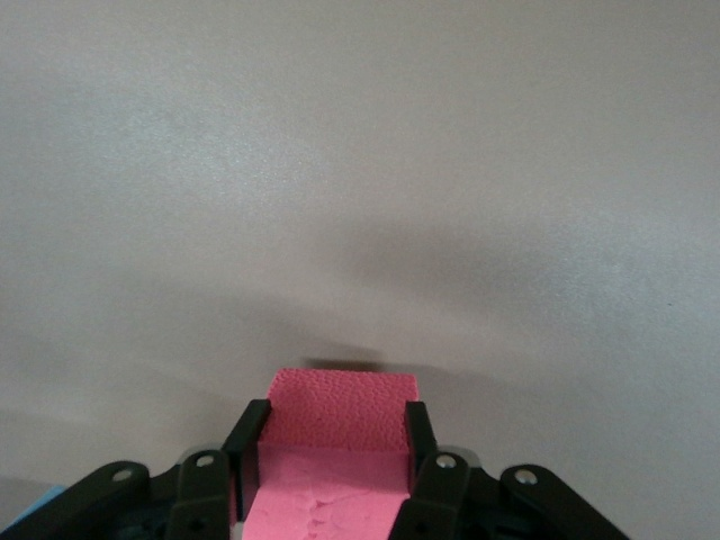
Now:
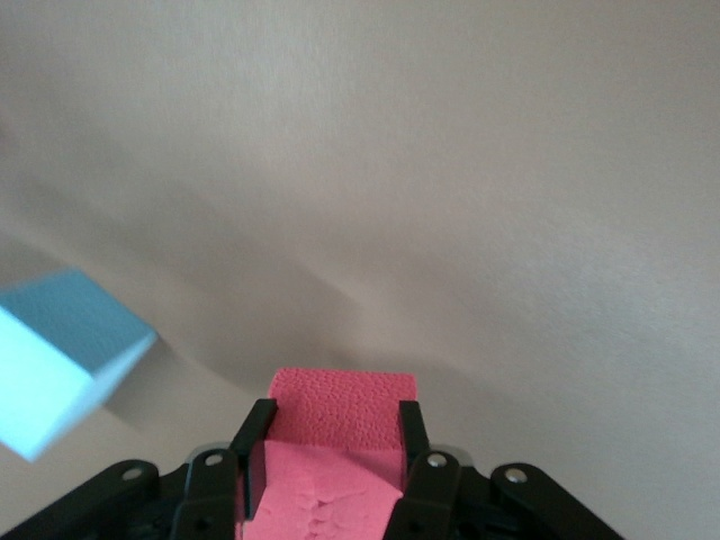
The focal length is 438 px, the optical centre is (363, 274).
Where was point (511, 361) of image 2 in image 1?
[544, 438]
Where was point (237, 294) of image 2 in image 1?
hidden
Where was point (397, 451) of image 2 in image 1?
moved
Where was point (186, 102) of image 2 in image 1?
[118, 287]
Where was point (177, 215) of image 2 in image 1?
[144, 400]
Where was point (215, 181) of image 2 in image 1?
[171, 354]
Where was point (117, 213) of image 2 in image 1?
[83, 417]
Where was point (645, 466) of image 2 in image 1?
out of view
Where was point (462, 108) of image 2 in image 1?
[396, 200]
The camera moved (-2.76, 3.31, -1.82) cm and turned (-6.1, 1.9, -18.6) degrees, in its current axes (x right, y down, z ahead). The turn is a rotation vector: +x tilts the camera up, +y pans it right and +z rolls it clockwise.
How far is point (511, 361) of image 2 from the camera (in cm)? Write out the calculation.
Match in image 1: (544, 438)
Lens distortion: small
Corrected for the turn = (544, 438) rotated by (6.1, -1.9, 18.6) degrees = (470, 430)
Parallax in y = 430 − 361 = 69 px
Pixels from centre = 430 − 274 = 156 px
Depth = (focal length × move down − pixels from centre × move ahead) / parallax = (438 × 3.31 − 156 × (-1.82)) / 69 = (1449.78 − (-283.92)) / 69 = 1733.7 / 69 = 25.1 cm
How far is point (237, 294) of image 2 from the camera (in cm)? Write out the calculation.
Match in image 1: hidden, so can't triangulate
Depth ≈ 24.8 cm
